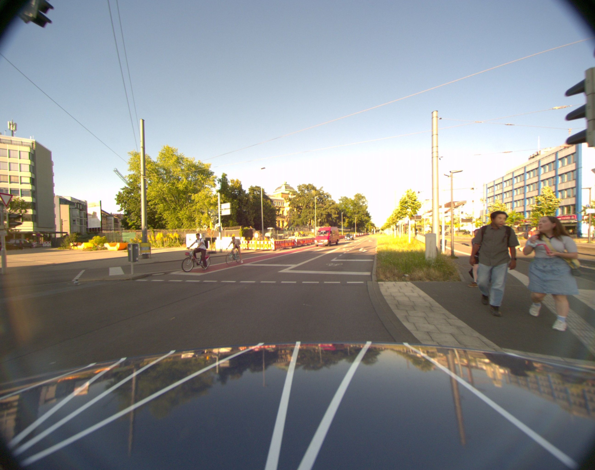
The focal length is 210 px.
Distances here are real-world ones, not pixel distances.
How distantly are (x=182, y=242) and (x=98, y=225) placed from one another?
1079 inches

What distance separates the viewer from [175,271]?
35.2 ft

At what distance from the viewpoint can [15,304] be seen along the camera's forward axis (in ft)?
18.5

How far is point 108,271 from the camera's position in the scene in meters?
11.3

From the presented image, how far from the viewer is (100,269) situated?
12208mm

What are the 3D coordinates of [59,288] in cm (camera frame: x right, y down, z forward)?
(-841, 180, 735)

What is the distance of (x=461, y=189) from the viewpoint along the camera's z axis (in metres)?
13.2

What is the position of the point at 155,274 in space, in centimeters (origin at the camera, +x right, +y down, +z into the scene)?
(-691, 177, 1006)

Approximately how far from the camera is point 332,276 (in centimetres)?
797

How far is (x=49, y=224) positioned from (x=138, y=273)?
8058 cm

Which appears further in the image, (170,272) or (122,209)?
(122,209)

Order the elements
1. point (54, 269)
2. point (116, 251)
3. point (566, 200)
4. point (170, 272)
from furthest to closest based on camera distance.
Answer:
point (566, 200), point (116, 251), point (54, 269), point (170, 272)

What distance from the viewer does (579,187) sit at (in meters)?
39.4

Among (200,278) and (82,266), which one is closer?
(200,278)

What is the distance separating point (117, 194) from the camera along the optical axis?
164 feet

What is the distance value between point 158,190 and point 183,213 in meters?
6.17

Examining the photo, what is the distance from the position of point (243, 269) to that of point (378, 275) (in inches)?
257

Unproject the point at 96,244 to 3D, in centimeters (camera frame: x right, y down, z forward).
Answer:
(-2717, 102, 2808)

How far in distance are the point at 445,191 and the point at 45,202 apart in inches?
3637

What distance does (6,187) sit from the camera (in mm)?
51947

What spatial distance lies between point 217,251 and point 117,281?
49.0 ft

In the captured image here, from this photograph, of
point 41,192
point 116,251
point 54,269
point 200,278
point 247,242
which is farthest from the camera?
point 41,192
